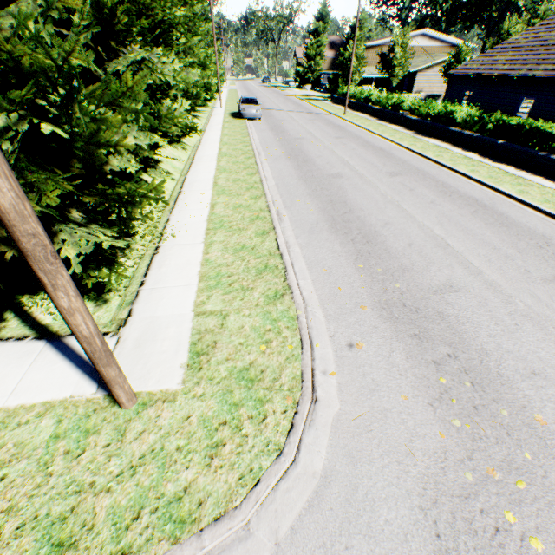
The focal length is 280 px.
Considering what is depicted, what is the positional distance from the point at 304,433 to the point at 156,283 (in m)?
4.18

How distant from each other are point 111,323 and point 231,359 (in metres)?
2.38

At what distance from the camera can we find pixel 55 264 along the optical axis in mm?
2385

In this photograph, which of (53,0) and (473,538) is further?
(53,0)

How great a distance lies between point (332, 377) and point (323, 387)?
0.75 feet

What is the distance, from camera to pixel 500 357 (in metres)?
4.54

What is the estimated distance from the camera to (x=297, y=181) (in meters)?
11.5

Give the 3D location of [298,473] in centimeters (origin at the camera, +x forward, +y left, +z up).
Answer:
(322, -25, -227)

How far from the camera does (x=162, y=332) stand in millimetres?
4805

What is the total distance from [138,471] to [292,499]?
176 centimetres

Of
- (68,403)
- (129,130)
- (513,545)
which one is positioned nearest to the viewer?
(513,545)

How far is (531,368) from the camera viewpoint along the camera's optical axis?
4359 millimetres

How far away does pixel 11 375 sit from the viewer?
411 cm

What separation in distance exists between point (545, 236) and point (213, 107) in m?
32.8

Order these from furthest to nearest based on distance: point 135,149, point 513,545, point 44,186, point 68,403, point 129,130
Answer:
point 135,149 → point 129,130 → point 68,403 → point 44,186 → point 513,545

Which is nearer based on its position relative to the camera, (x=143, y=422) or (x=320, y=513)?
(x=320, y=513)

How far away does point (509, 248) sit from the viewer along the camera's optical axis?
732cm

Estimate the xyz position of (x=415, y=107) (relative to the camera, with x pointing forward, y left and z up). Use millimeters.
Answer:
(21562, -10748, 13241)

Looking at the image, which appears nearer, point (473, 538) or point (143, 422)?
point (473, 538)

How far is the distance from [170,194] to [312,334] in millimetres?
8035

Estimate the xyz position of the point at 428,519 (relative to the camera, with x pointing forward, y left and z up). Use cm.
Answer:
(290, -158, -252)

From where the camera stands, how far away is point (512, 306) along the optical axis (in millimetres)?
5520

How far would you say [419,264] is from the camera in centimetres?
671
